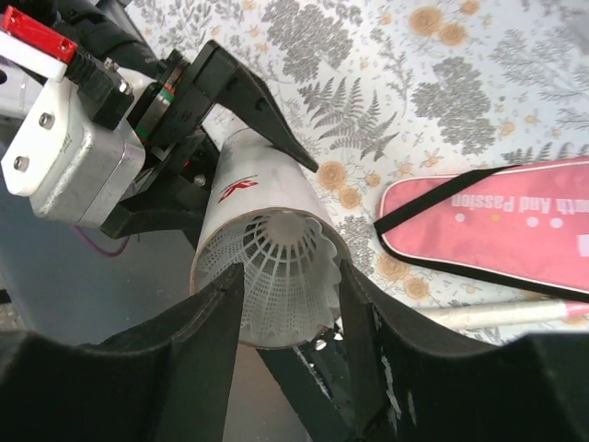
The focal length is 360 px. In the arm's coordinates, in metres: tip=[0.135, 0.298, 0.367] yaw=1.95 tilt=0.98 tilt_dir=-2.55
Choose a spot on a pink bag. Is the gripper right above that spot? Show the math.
Pink bag: pixel (508, 226)
Spot straight below the gripper: (311, 268)
Gap right in the image ≈ 0.161 m
Gap up in the image ≈ 0.040 m
Image right, in the arm's axes = (cos(yaw), sin(yaw)) = (cos(1.95), sin(1.95)) = (-0.370, 0.929)
Image up, in the arm's axes = (-sin(yaw), cos(yaw)) = (-0.929, -0.370)
Move = gap right × image right + gap up × image up = 0.161 × (-0.370, 0.929) + 0.040 × (-0.929, -0.370) = (-0.097, 0.135) m
New position = tip + move = (0.135, 0.298) + (-0.097, 0.135) = (0.038, 0.433) m
Distance to move = √((-0.097)² + 0.135²) = 0.166 m
Lined up (within 0.02 m)? 0.166 ≥ 0.02, so no
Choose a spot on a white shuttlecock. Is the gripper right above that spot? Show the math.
White shuttlecock: pixel (287, 255)
Spot straight below the gripper: (311, 268)
Gap right in the image ≈ -0.015 m
Gap up in the image ≈ 0.006 m
Image right, in the arm's axes = (cos(yaw), sin(yaw)) = (cos(1.95), sin(1.95)) = (-0.370, 0.929)
Image up, in the arm's axes = (-sin(yaw), cos(yaw)) = (-0.929, -0.370)
Move = gap right × image right + gap up × image up = -0.015 × (-0.370, 0.929) + 0.006 × (-0.929, -0.370) = (0.000, -0.016) m
New position = tip + move = (0.135, 0.298) + (0.000, -0.016) = (0.135, 0.282) m
Distance to move = √(0.000² + (-0.016)²) = 0.016 m
Lined up (within 0.02 m)? 0.016 < 0.02, so yes
